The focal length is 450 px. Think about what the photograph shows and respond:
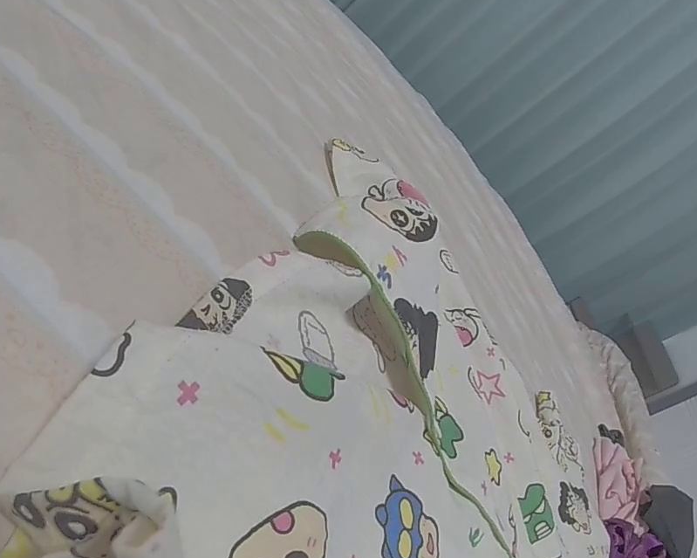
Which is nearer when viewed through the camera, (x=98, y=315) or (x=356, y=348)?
(x=98, y=315)

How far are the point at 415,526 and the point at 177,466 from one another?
5.58 inches

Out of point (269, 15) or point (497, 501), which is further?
point (269, 15)

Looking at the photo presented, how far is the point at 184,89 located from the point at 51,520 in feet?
0.820

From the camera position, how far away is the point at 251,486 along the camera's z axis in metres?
0.129

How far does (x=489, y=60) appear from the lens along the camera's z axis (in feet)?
4.631

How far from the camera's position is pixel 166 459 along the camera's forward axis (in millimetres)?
109

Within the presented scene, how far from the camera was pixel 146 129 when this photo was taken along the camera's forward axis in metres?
0.203

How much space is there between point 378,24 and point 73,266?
1.488 metres

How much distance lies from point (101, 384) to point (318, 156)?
0.283 meters

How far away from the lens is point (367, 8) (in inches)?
53.39

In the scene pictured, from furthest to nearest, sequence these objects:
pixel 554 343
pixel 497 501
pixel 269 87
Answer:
pixel 554 343 > pixel 269 87 > pixel 497 501

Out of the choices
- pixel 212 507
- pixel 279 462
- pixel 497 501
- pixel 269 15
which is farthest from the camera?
pixel 269 15

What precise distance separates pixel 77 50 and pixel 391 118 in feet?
1.754

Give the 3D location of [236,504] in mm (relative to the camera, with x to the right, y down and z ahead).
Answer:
(-30, 67, 123)

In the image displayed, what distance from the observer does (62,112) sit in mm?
163

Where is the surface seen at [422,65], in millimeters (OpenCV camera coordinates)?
(262, -655, 1438)

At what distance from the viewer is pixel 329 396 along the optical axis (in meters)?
0.162

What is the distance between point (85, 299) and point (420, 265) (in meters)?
0.188

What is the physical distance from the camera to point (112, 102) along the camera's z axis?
194 millimetres

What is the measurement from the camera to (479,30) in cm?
136.8

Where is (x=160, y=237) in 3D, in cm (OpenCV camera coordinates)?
(-7.3, -1.8, 17.0)

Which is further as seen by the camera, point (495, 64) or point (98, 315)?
point (495, 64)
